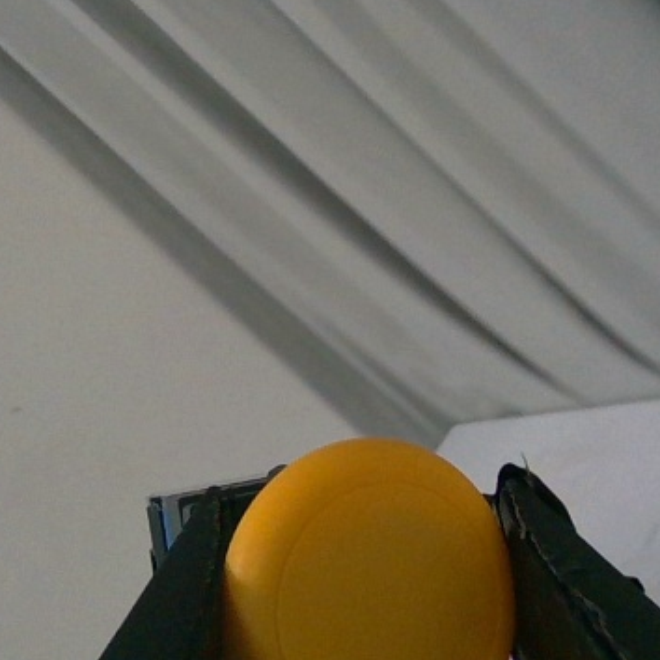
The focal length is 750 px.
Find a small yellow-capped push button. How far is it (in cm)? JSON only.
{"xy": [370, 582], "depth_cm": 8.2}
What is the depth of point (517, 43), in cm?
41.7
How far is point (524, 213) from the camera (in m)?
0.54
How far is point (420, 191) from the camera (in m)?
0.58
